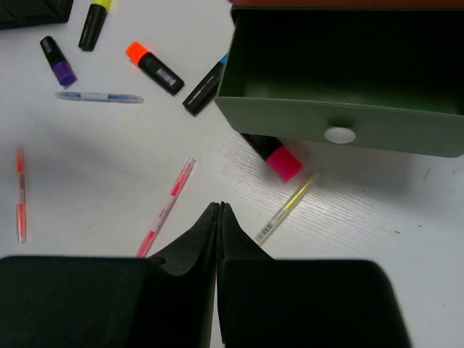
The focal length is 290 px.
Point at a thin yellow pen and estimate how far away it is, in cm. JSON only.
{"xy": [292, 202], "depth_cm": 31.0}
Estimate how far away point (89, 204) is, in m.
0.379
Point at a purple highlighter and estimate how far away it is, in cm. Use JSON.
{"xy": [60, 65], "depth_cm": 43.0}
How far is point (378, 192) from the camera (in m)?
0.297
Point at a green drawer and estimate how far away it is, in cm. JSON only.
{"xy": [378, 74], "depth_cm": 24.3}
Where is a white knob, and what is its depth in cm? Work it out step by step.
Pixel: (337, 134)
Edge pixels: (325, 135), (355, 135)
Span in pixels = 355 − 325 = 30 px
Actual span ≈ 2.1 cm
Distance from the camera = focal length × actual span ÷ span in pixels = 290 × 2.1 ÷ 30 = 20.3 cm
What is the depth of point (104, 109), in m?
0.410
